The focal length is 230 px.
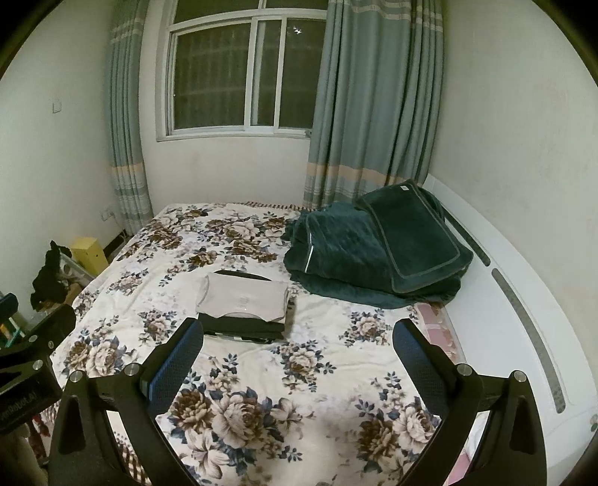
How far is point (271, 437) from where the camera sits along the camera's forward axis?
1.637ft

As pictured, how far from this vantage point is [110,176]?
5.009 ft

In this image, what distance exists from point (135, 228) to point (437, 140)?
260.9 cm

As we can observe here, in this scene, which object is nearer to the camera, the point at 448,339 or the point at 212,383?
the point at 212,383

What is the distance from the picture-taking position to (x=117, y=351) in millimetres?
590

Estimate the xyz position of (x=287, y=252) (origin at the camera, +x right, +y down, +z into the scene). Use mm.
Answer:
(-50, -7, 1055)

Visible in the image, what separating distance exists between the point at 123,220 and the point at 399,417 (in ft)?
8.397

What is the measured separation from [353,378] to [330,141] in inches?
53.06

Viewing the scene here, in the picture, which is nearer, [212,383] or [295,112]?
[212,383]

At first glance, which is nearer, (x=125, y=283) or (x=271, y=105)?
(x=125, y=283)

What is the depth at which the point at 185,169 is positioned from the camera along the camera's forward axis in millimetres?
1644

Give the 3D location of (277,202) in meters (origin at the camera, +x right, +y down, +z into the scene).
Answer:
(-0.158, -0.397, 1.740)

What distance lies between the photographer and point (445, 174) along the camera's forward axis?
44.35 inches

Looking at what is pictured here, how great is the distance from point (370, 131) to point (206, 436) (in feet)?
5.658

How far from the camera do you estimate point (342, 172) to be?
59.73 inches

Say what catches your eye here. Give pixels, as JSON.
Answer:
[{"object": "white headboard", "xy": [523, 318]}]

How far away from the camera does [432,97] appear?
1058 millimetres

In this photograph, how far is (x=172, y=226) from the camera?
4.117 feet
